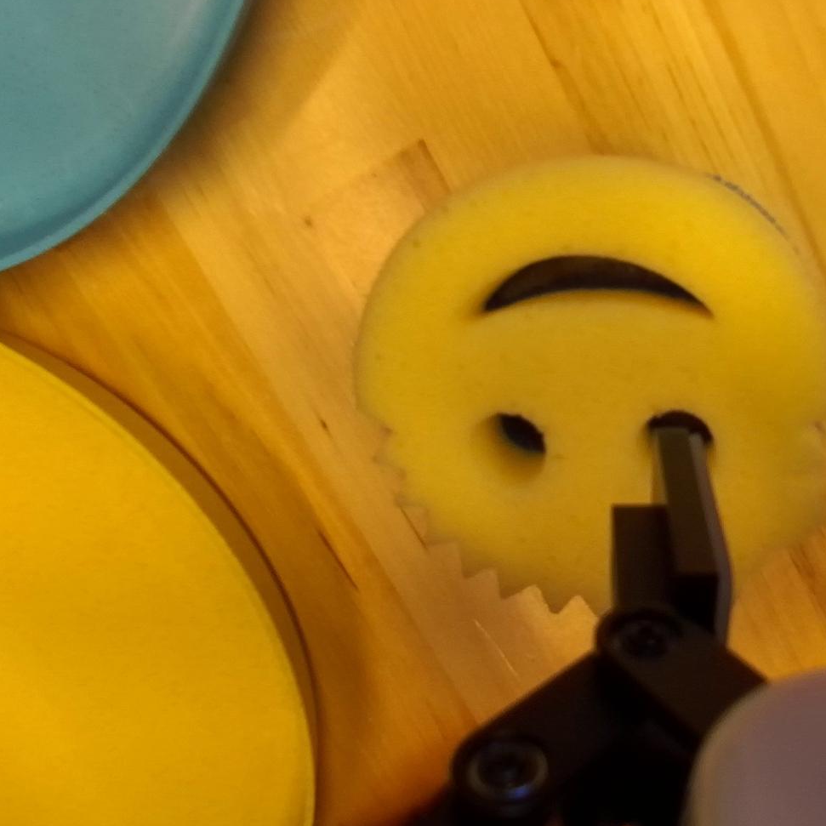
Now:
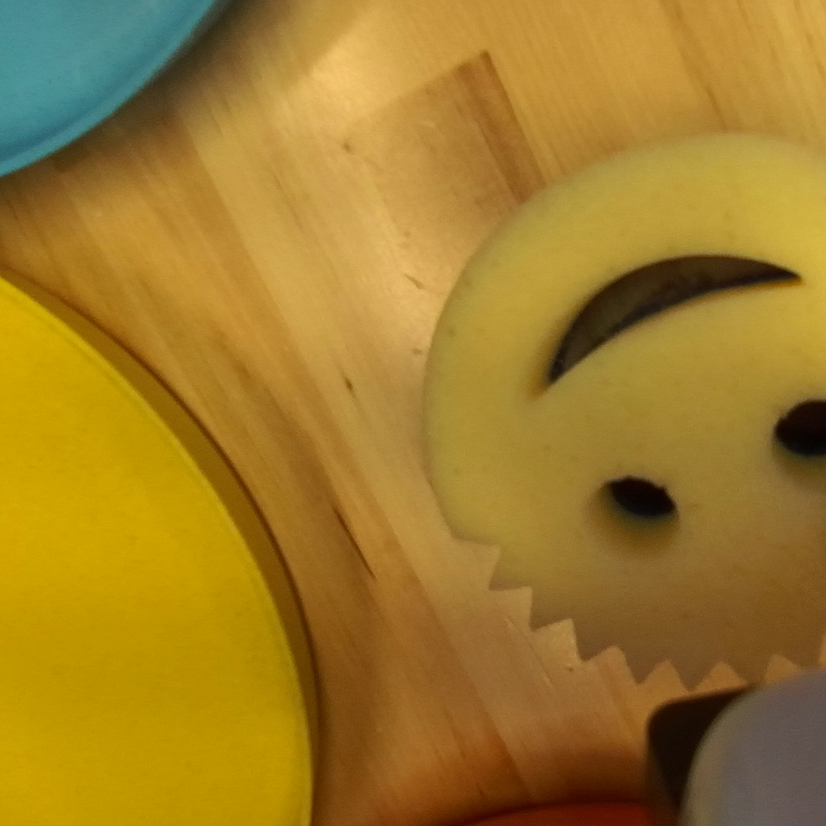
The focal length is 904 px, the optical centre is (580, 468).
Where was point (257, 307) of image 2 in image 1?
[239, 362]
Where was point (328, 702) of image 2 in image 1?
[323, 697]
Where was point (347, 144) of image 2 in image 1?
[308, 220]
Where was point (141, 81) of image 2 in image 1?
[128, 185]
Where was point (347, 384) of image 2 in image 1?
[321, 424]
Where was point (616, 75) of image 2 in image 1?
[534, 157]
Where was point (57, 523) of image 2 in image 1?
[74, 554]
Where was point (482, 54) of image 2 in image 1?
[419, 142]
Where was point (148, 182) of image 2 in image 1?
[137, 258]
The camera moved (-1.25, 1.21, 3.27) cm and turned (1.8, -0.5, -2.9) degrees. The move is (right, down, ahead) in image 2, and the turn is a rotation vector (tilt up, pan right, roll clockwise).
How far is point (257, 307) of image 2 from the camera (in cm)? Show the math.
Same point in image 1: (239, 362)
Lens distortion: small
Without the rotation = (239, 362) rotated by (-1.8, 0.5, 2.9) degrees = (254, 374)
Disparity in y = 374 - 307 = 67 px
Pixels from centre = 374 - 468 = -94 px
Depth = (focal length * move down - pixels from centre * move ahead) / disparity = (904 * 1.21 - (-94) * 3.27) / 67 = (1093.84 - (-307.38)) / 67 = 1401.22 / 67 = 20.9 cm
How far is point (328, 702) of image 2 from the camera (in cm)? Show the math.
Same point in image 1: (323, 697)
Lens distortion: small
Without the rotation = (323, 697) rotated by (-1.8, 0.5, 2.9) degrees = (317, 714)
Disparity in y = 714 - 702 = 12 px
Pixels from centre = 714 - 468 = 246 px
Depth = (focal length * move down - pixels from centre * move ahead) / disparity = (904 * 1.21 - 246 * 3.27) / 12 = (1093.84 - 804.42) / 12 = 289.42 / 12 = 24.1 cm
